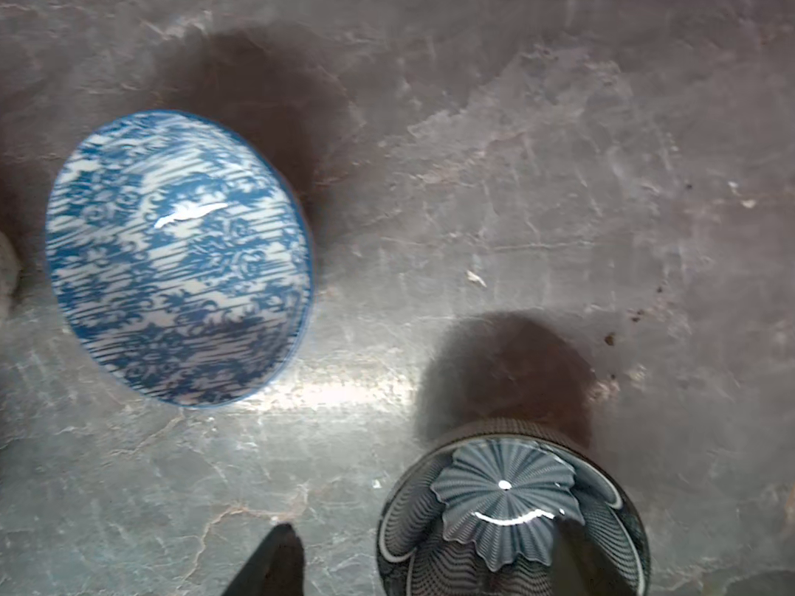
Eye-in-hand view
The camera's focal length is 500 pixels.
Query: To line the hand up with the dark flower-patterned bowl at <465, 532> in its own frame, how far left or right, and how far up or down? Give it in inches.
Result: right: 0.9 inches; down: 5.6 inches
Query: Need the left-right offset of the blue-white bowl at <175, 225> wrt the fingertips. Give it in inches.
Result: left: 4.9 inches
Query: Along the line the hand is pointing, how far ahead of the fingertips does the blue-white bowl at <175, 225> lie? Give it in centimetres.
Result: 16.9 centimetres
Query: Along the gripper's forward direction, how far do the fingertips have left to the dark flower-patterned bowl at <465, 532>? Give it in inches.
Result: 4.5 inches
